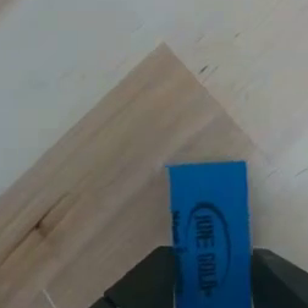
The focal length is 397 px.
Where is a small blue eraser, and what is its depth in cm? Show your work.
Position in the image: (210, 247)
Edge pixels: (176, 253), (250, 249)
Span in the image = sqrt((250 - 176)**2 + (253 - 249)**2) = 74 px
Actual span ~ 1.7 cm
Distance from the camera = focal length * actual span / span in the image = 397 * 1.7 / 74 = 9.1 cm
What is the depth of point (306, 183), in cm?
9.6
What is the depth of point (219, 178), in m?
0.089
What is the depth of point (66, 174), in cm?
9.5
